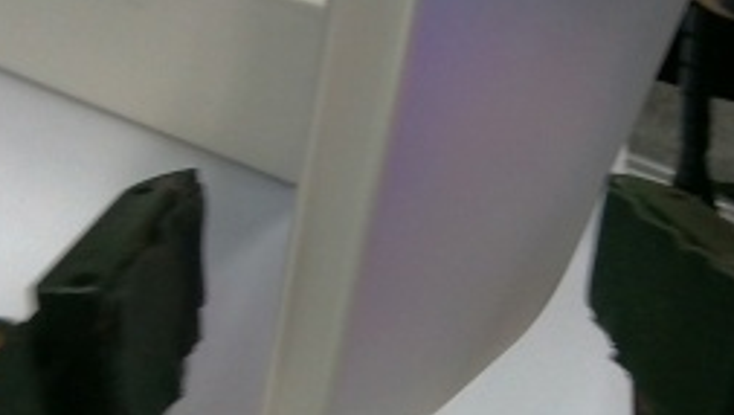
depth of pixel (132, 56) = 0.235 m.
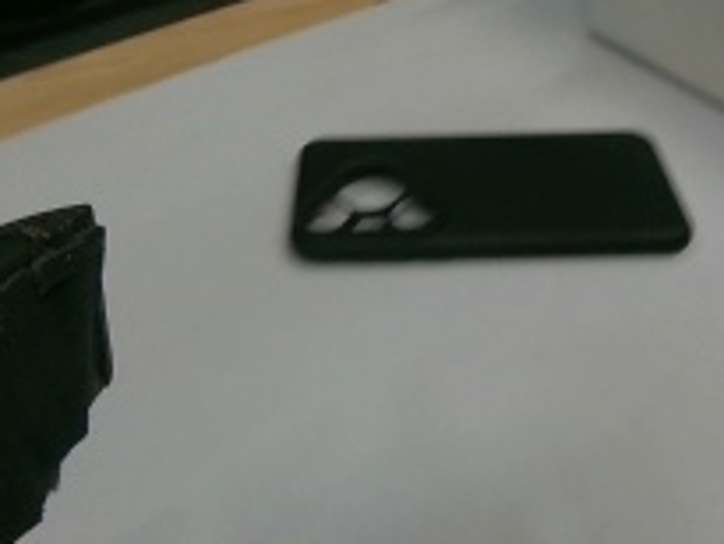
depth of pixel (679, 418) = 0.252 m.
